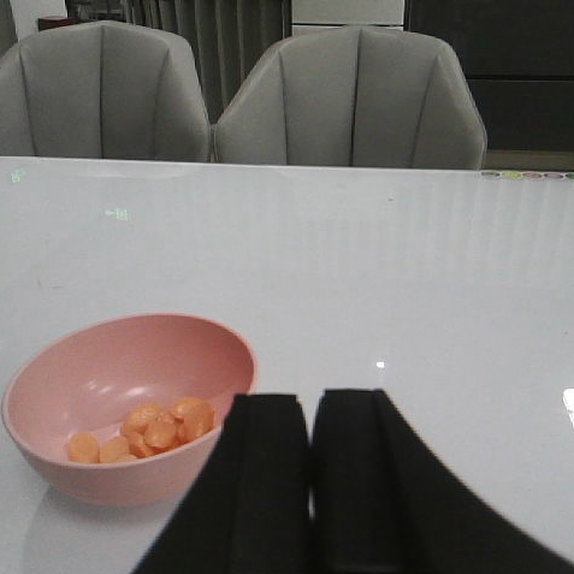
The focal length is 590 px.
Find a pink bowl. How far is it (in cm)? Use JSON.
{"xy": [122, 364], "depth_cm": 38.3}
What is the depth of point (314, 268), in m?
0.568
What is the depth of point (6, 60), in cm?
108.8
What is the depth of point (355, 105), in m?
1.081
